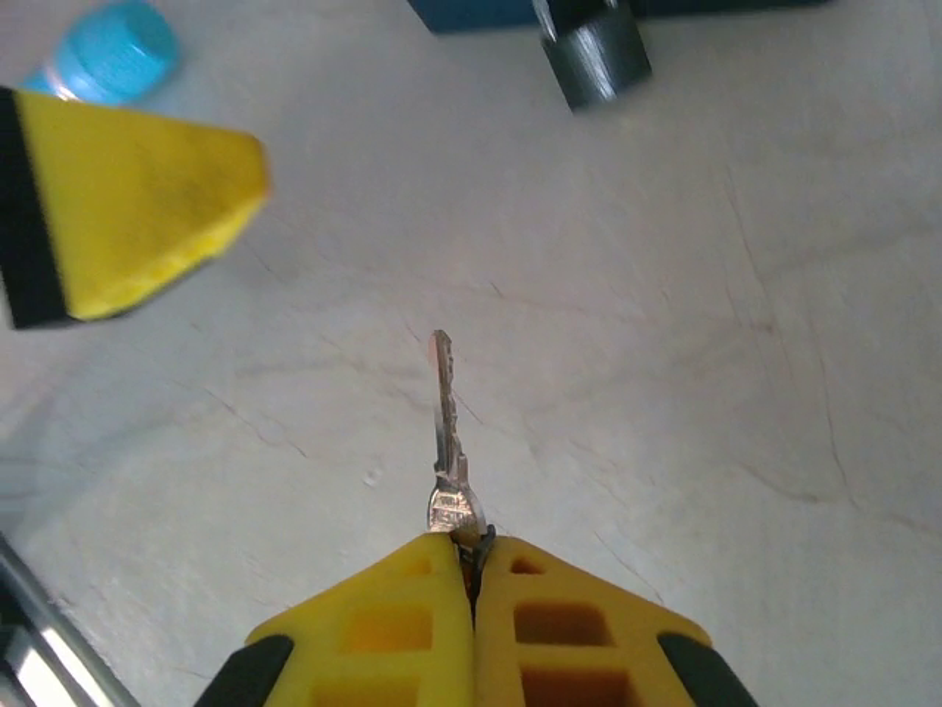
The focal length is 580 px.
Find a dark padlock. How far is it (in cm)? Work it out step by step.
Position in the image: (593, 44)
Edges: (549, 58), (638, 29)
Apparent span = sqrt((638 - 549)^2 + (58 - 29)^2) = 94 px
Actual span ≈ 3.2 cm
Distance from the camera = focal length * actual span / apparent span = 580 * 3.2 / 94 = 19.7 cm
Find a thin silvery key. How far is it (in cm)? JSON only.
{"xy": [457, 511], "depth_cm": 8.8}
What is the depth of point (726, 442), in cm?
18.8
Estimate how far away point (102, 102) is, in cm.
33.7
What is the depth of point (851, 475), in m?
0.172
